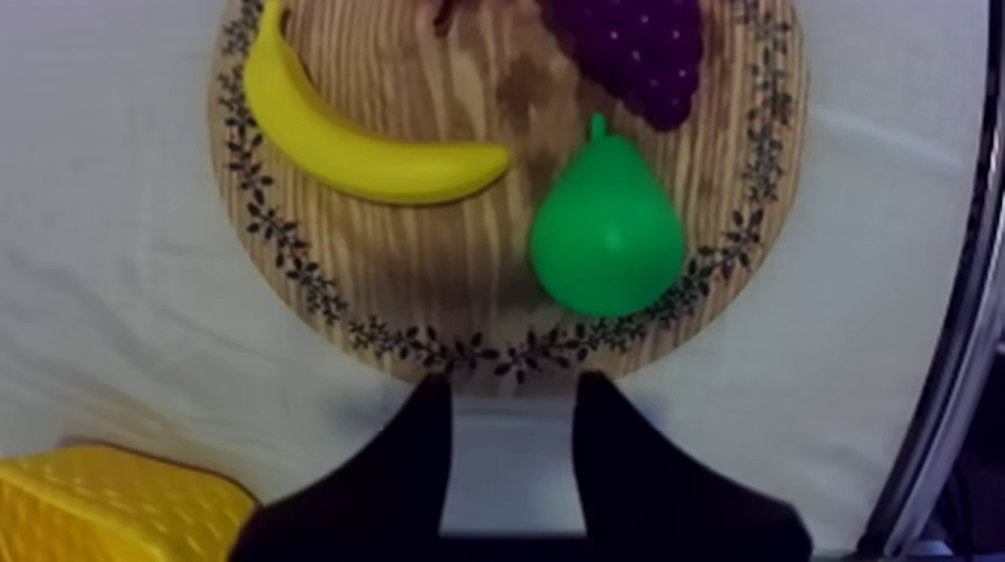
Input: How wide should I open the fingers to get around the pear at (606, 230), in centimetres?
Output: It measures about 7.2 cm.
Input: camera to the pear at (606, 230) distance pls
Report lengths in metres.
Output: The pear at (606, 230) sits about 0.247 m away.
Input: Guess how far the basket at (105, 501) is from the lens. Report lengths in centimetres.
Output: Its depth is about 27.0 cm.
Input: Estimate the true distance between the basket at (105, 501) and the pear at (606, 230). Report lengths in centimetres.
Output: About 32.5 cm apart.
